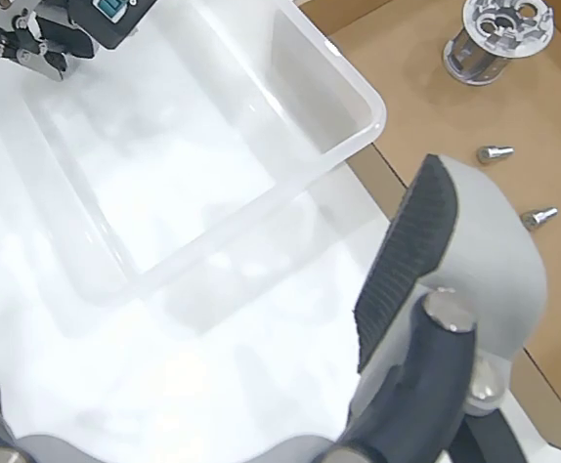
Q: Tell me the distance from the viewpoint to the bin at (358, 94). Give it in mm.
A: Estimated at 266mm.
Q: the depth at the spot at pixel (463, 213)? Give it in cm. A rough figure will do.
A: The depth is 9cm.
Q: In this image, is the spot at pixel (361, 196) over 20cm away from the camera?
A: yes
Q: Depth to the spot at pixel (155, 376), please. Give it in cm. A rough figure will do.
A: I'd say 33cm.
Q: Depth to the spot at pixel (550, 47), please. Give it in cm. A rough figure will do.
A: 37cm, roughly.
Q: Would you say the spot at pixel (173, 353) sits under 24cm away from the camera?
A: no
